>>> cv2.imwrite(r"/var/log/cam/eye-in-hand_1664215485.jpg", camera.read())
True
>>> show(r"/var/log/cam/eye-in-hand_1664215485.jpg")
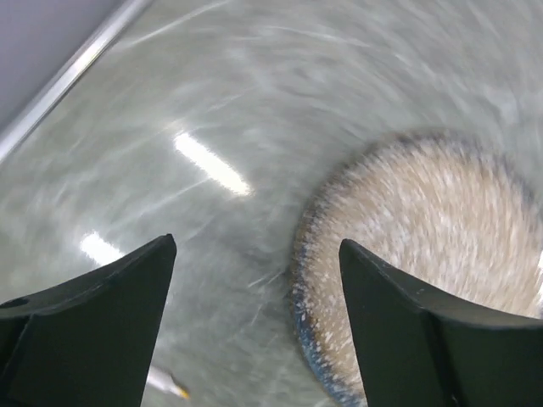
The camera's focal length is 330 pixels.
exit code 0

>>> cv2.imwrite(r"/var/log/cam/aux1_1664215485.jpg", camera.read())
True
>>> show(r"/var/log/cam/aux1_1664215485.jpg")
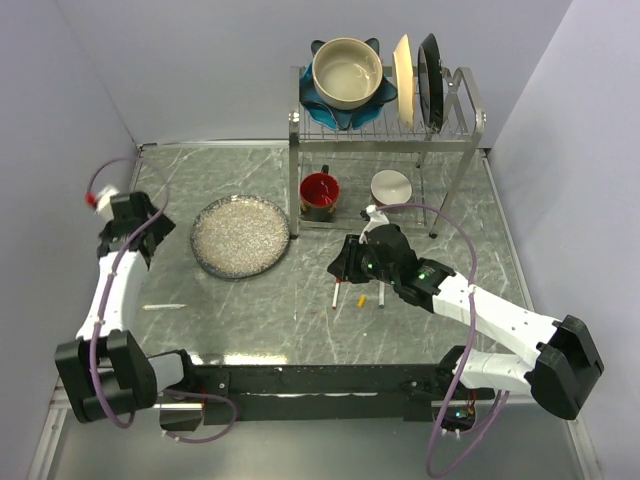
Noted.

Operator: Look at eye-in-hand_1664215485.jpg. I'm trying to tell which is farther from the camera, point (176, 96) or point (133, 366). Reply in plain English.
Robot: In terms of distance to the camera, between point (176, 96) and point (133, 366) the larger belongs to point (176, 96).
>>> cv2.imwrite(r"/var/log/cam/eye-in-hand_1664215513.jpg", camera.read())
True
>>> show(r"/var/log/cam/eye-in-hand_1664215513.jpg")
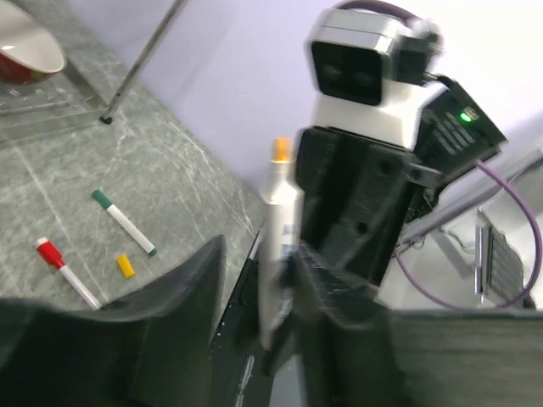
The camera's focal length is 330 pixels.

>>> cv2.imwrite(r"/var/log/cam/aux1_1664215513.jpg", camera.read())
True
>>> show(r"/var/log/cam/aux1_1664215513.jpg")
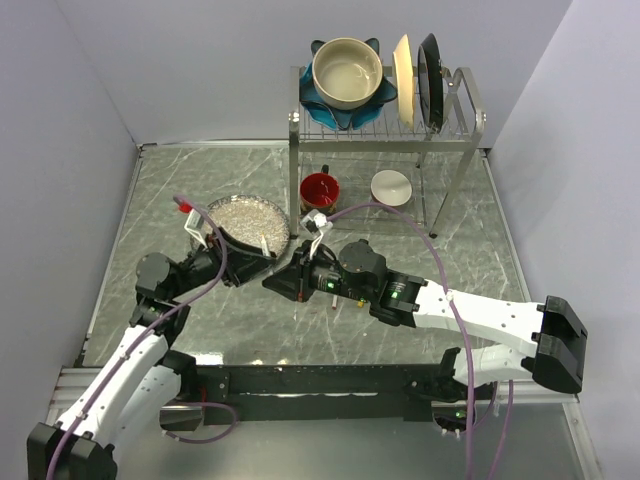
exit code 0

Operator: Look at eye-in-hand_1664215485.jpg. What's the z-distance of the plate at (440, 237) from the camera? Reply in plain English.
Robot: The plate at (440, 237) is at a depth of 0.316 m.
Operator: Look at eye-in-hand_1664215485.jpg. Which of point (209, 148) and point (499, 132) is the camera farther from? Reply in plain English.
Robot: Of point (209, 148) and point (499, 132), the one with the larger depth is point (499, 132).
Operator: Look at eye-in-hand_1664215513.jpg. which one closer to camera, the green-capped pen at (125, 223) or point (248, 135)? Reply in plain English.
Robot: Of the green-capped pen at (125, 223) and point (248, 135), the lower depth value goes to the green-capped pen at (125, 223).
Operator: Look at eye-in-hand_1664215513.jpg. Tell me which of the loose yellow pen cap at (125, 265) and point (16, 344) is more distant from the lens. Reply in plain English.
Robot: Between the loose yellow pen cap at (125, 265) and point (16, 344), the object deeper in the scene is the loose yellow pen cap at (125, 265).
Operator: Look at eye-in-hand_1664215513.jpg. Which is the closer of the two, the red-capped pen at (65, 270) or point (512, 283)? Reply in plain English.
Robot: Looking at the red-capped pen at (65, 270) and point (512, 283), the camera sits closer to the red-capped pen at (65, 270).
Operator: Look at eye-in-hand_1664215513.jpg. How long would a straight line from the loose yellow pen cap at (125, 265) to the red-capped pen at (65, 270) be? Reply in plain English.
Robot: A straight line from the loose yellow pen cap at (125, 265) to the red-capped pen at (65, 270) would be 0.074 m long.
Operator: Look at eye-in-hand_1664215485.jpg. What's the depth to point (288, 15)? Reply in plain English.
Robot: The distance from the camera to point (288, 15) is 0.294 m.
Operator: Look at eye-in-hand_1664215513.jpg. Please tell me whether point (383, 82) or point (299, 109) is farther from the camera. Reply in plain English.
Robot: Ranking point (383, 82) and point (299, 109) by depth, the farther comes out as point (299, 109).
